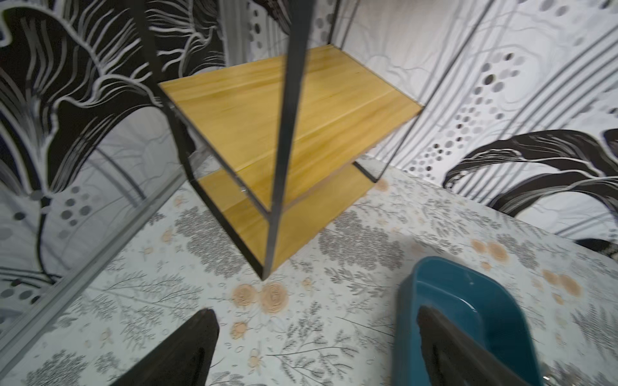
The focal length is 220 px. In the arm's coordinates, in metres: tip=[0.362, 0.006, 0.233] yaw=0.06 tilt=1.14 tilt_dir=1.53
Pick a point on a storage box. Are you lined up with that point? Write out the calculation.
Storage box: at (475, 290)
Going straight down, the gripper lands at: (275, 353)
Gap right in the picture ~ 0.285 m
Gap up in the picture ~ 0.072 m
Picture right, in the arm's axes = (cos(yaw), sin(yaw)) = (cos(0.06), sin(0.06)) = (0.998, 0.060)
Picture up, in the arm's axes = (-sin(yaw), cos(yaw)) = (-0.060, 0.998)
Move = gap right * picture right + gap up * picture up = 0.285 * (0.998, 0.060) + 0.072 * (-0.060, 0.998) = (0.280, 0.089) m
New position = tip + move = (0.362, 0.006) + (0.280, 0.089) = (0.642, 0.095) m
Distance to move = sqrt(0.280**2 + 0.089**2) = 0.294 m
Lined up (within 0.02 m)? 0.294 >= 0.02, so no
